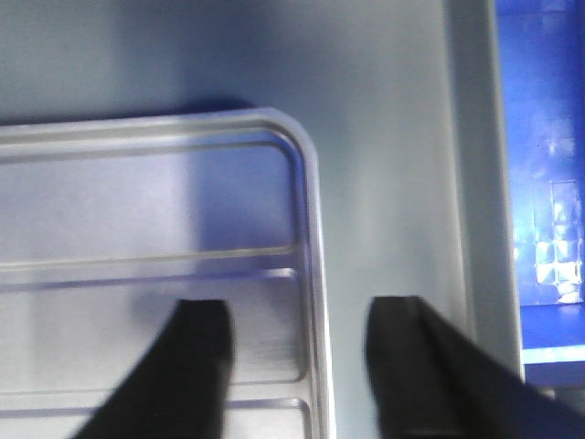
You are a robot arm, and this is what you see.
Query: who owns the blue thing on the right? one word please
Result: unknown
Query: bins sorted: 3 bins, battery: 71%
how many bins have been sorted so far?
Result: 3 bins
Query: What depth does the camera see the tray at 138,210 at, in metres?
Result: 0.149 metres.
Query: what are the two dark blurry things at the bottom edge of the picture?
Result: the gripper's fingers
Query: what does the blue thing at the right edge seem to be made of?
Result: plastic, it looks like
Query: Are the camera and the spot at pixel 313,58 more than 0.078 metres apart?
Result: Yep
